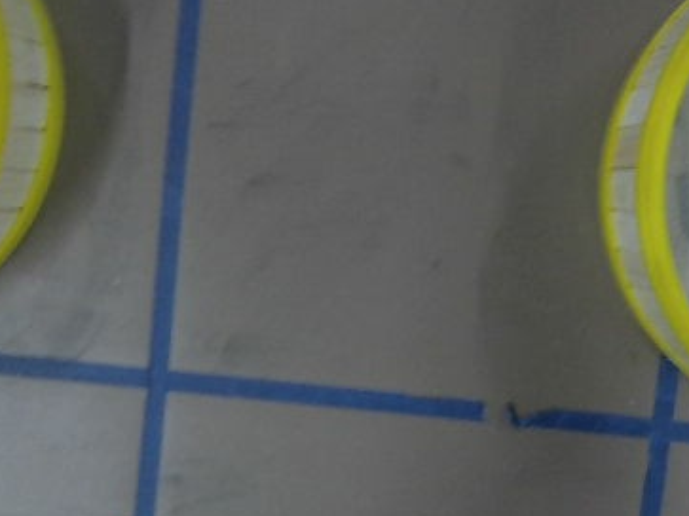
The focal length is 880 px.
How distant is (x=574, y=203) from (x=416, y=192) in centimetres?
7.3

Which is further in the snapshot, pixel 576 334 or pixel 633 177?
pixel 576 334

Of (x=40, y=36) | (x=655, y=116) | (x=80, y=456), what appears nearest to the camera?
(x=655, y=116)

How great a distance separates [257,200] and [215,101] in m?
0.049

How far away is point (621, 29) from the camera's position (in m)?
0.394

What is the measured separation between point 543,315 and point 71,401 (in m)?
0.225

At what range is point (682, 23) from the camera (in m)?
0.357

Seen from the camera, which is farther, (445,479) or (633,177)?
(445,479)

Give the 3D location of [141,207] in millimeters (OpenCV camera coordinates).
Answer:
(-93, -23, 411)

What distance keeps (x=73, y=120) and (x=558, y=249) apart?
231 millimetres

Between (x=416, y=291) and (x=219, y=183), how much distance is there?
104mm

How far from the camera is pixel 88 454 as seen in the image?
0.421 meters

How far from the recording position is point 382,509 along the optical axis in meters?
0.414

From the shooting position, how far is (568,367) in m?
0.406

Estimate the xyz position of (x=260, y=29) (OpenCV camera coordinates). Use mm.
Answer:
(-38, -104, 402)

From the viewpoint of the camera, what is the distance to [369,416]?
412 mm

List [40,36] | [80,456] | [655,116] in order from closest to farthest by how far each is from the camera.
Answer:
1. [655,116]
2. [40,36]
3. [80,456]

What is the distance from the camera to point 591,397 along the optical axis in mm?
406

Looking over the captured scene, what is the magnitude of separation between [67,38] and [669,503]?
1.159ft

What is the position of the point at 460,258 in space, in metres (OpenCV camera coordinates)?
(0.054, 0.000, 0.404)

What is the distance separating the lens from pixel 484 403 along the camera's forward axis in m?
0.408

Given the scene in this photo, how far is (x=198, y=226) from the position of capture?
0.410m

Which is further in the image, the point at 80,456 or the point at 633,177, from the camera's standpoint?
the point at 80,456
